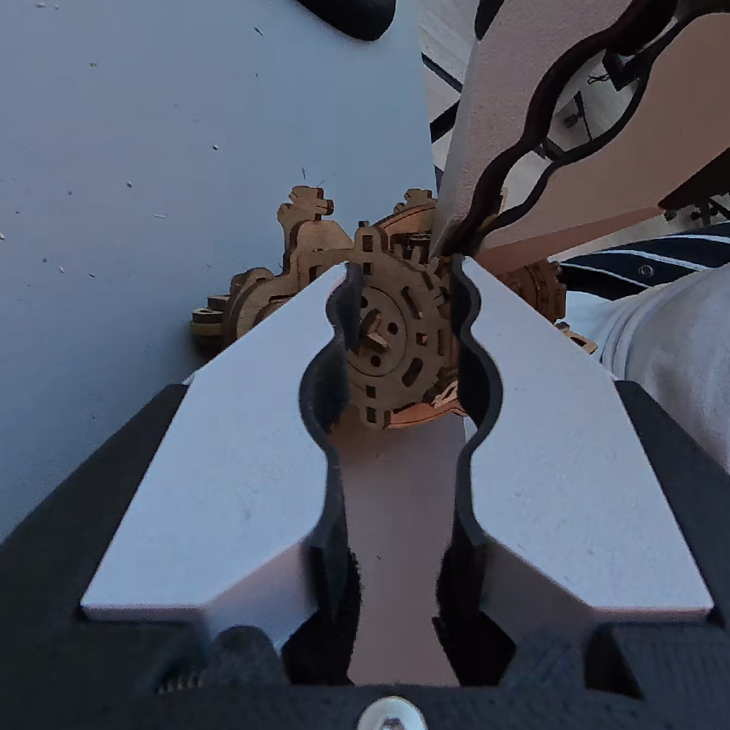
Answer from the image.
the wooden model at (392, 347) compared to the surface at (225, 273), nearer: wooden model at (392, 347)
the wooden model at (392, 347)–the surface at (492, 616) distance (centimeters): 8.6
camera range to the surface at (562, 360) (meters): 0.097
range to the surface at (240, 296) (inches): 6.3
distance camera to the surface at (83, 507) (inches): 3.1
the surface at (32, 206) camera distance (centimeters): 16.2
